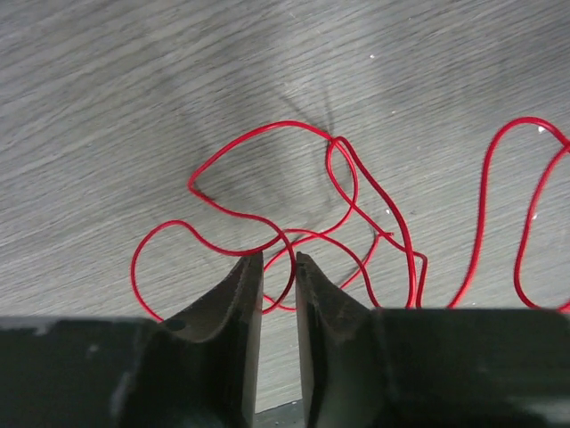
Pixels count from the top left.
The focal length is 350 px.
How far does the point at (538, 119) lie from the point of view of this shot, in inches? Return JSON.
=> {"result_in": 6.3}
Roughly how much farther back than the point at (279, 307) is the point at (267, 397), in inches? Return JSON.
=> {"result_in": 2.7}
Pick the farther one: the point at (346, 51) or the point at (355, 292). Return JSON.
=> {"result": "point at (355, 292)"}
Of the point at (509, 405) and the point at (128, 27), which one is farther from the camera? Return JSON.
=> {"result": "point at (128, 27)"}
